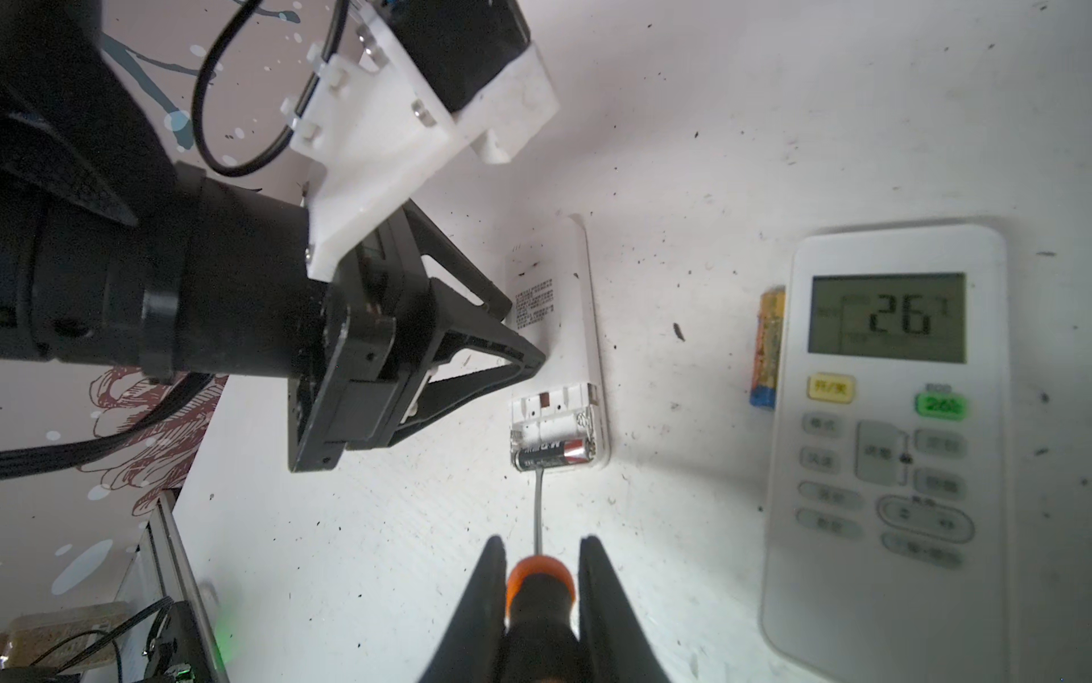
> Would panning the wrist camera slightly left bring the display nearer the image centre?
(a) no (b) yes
(a) no
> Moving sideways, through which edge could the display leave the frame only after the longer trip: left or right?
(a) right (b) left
(b) left
